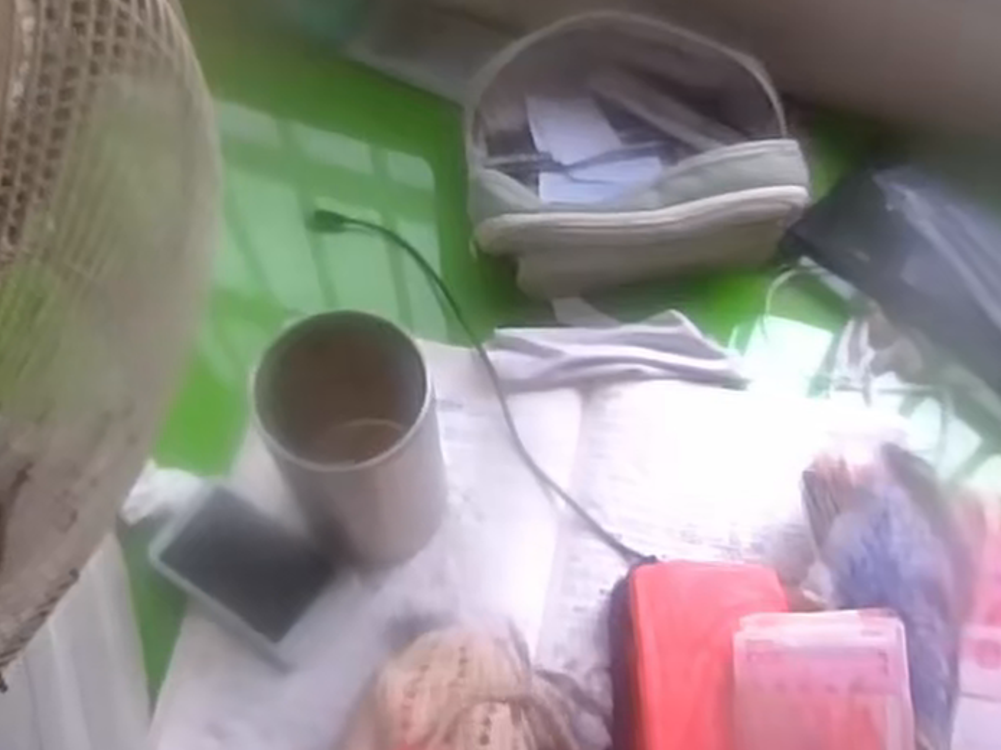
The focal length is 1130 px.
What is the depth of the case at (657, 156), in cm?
73.7
